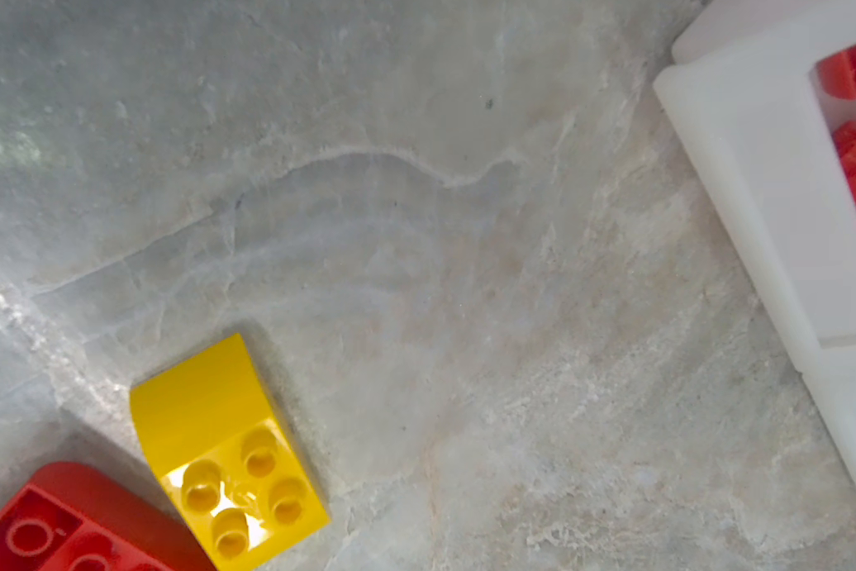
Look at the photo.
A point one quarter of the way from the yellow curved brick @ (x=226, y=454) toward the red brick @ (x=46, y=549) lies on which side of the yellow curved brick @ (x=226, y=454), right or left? left
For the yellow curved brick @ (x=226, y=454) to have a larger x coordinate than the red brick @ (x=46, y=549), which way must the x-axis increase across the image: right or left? right
